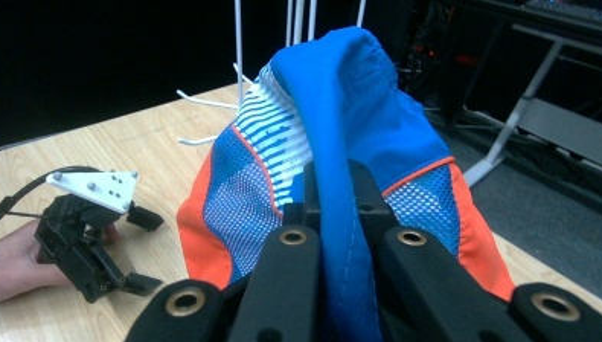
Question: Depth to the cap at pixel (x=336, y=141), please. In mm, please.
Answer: That's 91 millimeters.

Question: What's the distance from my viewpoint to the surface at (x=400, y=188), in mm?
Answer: That's 130 millimeters.

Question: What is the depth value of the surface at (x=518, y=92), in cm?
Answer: It's about 185.7 centimeters away.

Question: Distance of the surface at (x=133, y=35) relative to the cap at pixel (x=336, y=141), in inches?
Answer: That's roughly 62.9 inches.

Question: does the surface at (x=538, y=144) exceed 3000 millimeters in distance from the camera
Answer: No.

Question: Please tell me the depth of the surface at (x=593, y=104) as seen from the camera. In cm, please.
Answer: Estimated at 143.6 centimeters.

